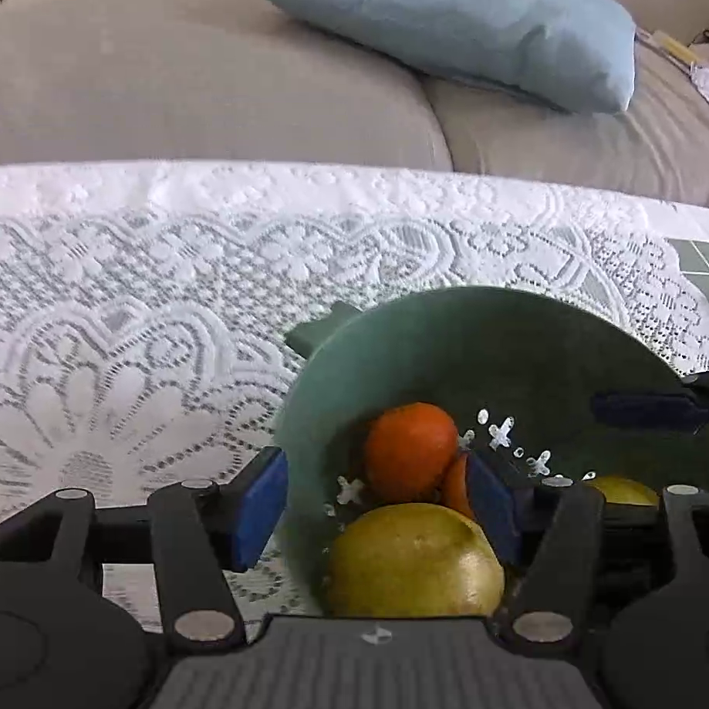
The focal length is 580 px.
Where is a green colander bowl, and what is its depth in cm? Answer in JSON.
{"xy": [497, 339], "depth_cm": 27.5}
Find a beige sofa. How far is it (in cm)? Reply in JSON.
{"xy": [188, 69], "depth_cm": 55.3}
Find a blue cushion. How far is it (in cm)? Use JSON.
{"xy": [474, 23], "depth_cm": 58.1}
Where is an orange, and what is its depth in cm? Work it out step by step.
Position in the image: (412, 448)
Opposite edges: (362, 452), (457, 452)
Size in pixels = 457 - 362 = 95 px
True size ≈ 4.2 cm
Depth = focal length × true size / size in pixels = 580 × 4.2 / 95 = 25.6 cm
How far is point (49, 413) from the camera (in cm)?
26.8
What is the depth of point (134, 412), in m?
0.280
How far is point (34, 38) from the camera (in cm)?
59.1
